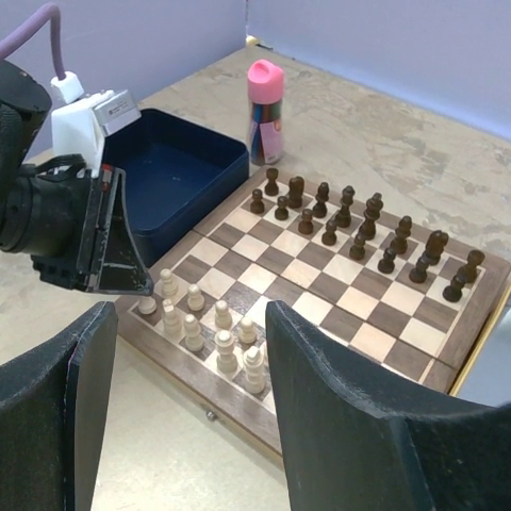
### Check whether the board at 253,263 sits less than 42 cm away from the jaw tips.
yes

